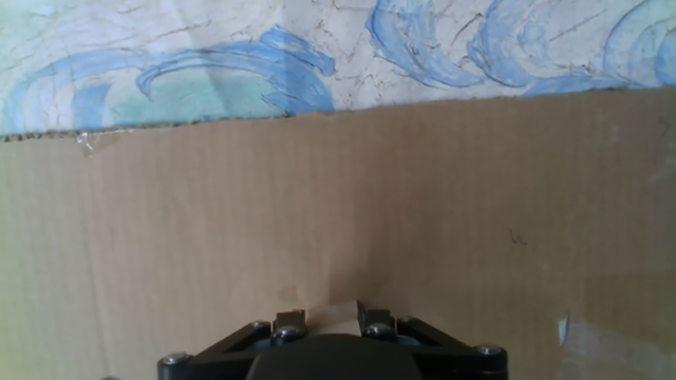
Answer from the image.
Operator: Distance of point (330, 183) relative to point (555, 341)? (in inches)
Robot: Approx. 6.5 inches.
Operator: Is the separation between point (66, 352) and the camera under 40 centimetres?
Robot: Yes.
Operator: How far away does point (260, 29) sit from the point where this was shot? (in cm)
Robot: Approx. 26.7 centimetres.
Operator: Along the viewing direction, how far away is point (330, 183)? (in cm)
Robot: Approx. 27.4 centimetres.
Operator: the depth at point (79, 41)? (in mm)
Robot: Approx. 268 millimetres.
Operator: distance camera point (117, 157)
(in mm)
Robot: Approx. 272 millimetres.
